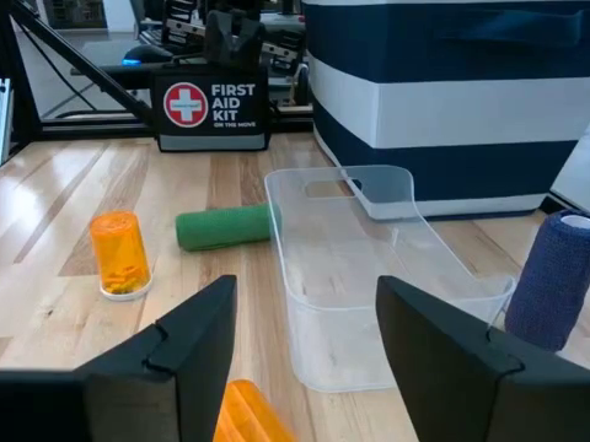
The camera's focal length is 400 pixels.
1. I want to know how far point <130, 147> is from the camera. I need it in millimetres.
Close to 663 mm.
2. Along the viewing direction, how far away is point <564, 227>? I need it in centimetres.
26.0 cm.
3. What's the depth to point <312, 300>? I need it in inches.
About 13.5 in from the camera.
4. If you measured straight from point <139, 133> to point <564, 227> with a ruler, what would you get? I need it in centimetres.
approx 66.7 cm
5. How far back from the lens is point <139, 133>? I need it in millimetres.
I'd say 716 mm.
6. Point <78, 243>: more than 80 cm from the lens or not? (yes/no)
no
